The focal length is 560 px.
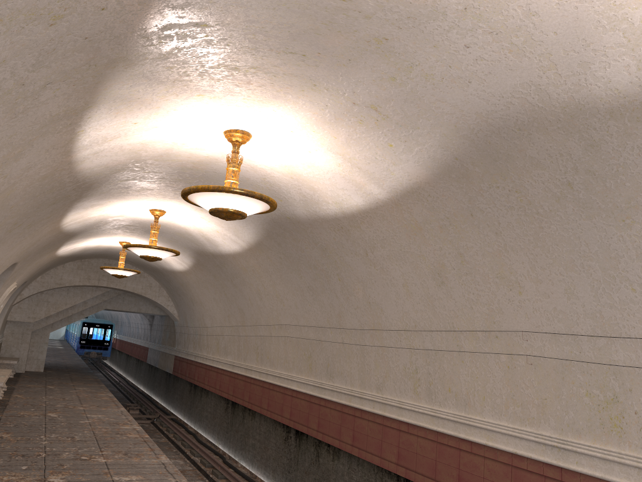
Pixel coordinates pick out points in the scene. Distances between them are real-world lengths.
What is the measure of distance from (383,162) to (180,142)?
2326 millimetres

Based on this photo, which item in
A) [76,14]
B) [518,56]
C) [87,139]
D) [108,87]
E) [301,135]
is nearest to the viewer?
[76,14]

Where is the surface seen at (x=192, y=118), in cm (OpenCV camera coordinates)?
(-128, -121, 551)

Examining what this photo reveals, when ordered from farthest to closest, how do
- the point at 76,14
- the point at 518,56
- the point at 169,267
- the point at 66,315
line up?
the point at 66,315 > the point at 169,267 > the point at 518,56 > the point at 76,14

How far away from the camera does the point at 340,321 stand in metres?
8.84

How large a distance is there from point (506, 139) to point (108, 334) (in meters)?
36.9

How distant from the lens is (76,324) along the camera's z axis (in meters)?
40.6

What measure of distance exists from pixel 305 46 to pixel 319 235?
165 inches

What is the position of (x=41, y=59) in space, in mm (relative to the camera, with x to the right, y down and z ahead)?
(-1565, -1014, 3116)

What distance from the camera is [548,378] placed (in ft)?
17.2

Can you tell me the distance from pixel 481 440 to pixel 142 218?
785 cm

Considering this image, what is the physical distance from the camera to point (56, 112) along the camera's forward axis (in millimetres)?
4082

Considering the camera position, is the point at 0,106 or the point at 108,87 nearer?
the point at 0,106

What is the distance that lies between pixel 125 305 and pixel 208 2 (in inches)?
769

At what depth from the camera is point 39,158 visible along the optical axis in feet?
16.3

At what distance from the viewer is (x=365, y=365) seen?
27.2ft

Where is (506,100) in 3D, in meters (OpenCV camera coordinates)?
(1.37, -1.03, 4.10)

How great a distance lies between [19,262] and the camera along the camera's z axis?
10.8 meters

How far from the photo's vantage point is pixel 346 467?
8.59 metres

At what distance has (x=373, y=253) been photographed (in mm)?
7255

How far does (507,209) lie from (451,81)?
4.70ft

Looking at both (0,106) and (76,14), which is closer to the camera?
(76,14)

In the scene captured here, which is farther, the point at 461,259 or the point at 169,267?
the point at 169,267
